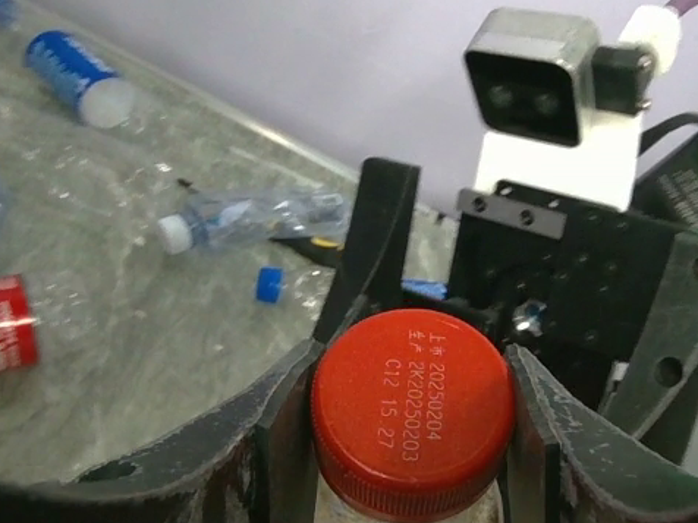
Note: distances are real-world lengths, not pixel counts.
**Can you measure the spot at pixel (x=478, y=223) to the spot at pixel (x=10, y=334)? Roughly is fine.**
34 cm.

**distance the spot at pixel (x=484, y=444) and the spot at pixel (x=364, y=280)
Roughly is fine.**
12 cm.

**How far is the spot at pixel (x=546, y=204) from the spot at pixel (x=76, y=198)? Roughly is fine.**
47 cm.

